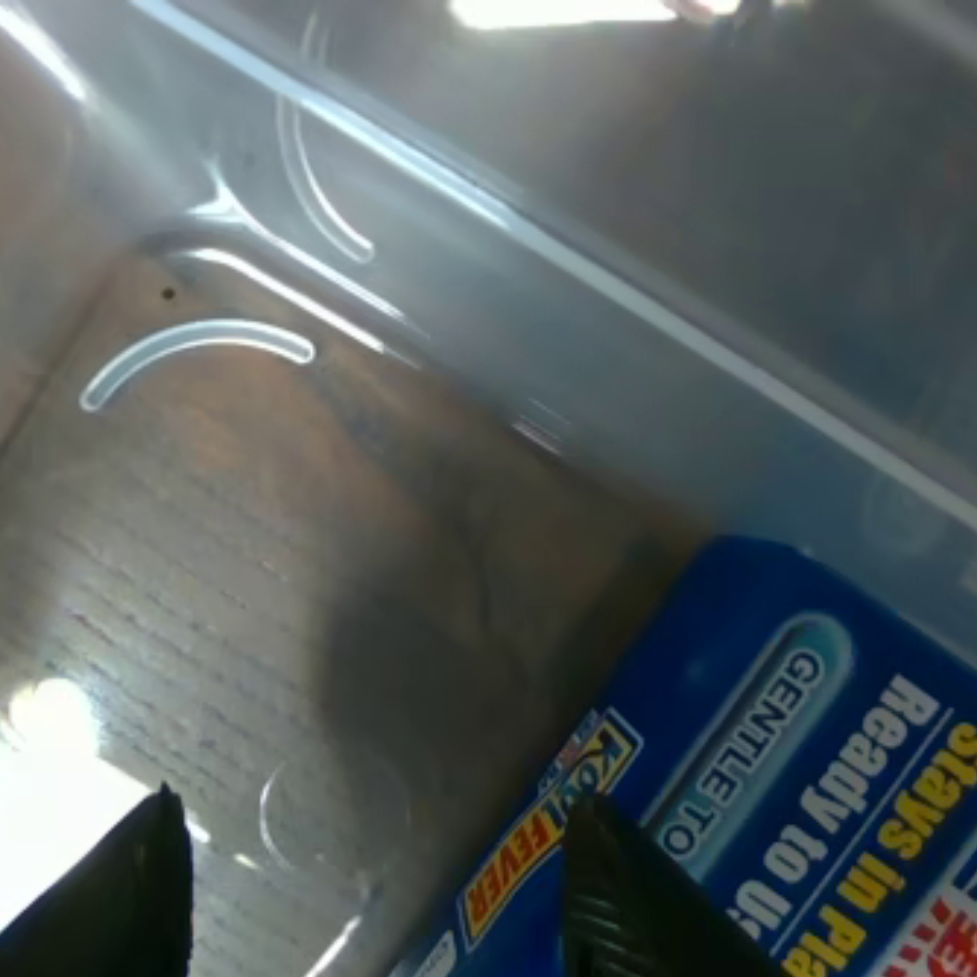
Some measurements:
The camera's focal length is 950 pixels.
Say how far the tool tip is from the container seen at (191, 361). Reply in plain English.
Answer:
The gap from the gripper tips to the container seen at (191, 361) is around 6.9 cm.
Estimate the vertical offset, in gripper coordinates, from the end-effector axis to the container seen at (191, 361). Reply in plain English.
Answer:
In gripper coordinates, the vertical correction needed to align with the container seen at (191, 361) is 3.8 cm up.
